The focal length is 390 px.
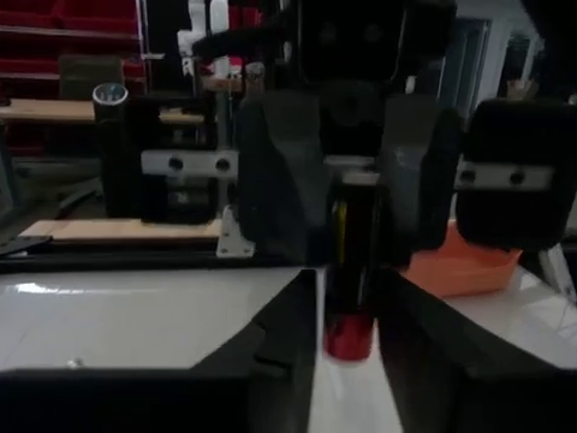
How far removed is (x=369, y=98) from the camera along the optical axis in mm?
164

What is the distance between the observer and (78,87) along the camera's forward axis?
114.96 inches

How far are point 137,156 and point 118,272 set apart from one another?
0.407 metres

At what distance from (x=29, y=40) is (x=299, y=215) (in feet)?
12.463

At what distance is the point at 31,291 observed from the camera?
0.476 meters

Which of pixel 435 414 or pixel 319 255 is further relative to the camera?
pixel 319 255

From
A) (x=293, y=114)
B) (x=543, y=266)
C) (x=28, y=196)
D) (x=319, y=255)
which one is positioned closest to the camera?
(x=319, y=255)

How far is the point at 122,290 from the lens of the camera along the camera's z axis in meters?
0.484

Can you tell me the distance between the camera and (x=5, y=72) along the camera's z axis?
300.3 cm

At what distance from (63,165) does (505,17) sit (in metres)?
4.691

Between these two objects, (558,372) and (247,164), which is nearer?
(558,372)

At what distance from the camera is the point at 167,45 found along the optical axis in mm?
3167

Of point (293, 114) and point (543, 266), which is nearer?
point (293, 114)

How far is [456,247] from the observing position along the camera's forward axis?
54.1 cm

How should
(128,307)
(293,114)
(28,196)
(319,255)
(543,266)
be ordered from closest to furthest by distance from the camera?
(319,255) → (293,114) → (128,307) → (543,266) → (28,196)

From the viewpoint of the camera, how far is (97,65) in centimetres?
292.7

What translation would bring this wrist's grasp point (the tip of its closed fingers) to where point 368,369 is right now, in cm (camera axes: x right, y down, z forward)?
(6.1, 12.6, 25.7)

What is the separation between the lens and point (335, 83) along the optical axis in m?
0.170

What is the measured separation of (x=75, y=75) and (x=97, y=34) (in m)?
0.400

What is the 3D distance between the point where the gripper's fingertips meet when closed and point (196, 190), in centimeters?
9.6

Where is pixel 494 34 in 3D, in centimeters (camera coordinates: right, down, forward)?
(232.3, -205.3, 426.0)

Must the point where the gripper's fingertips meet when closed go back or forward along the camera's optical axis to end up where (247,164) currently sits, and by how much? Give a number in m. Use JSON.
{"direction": "forward", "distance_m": 0.030}

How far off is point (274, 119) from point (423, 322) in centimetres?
8.6

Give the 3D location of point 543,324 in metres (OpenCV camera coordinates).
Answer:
(0.294, 0.124, 0.430)

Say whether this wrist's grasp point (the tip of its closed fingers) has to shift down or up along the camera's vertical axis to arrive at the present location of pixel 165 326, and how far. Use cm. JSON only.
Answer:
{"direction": "down", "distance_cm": 9.8}

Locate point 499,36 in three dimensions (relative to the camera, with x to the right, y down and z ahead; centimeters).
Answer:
(238.1, -202.9, 426.3)

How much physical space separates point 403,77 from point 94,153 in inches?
126.55
